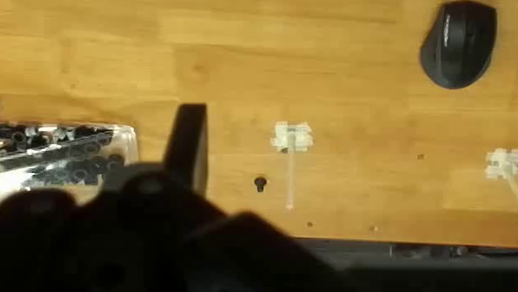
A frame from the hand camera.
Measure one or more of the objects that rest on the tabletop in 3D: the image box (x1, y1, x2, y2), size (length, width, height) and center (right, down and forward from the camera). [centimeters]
- black computer mouse: [421, 0, 497, 89]; [8.7, 5.9, 2.8]; [20.0, -10.3, 60.4] cm

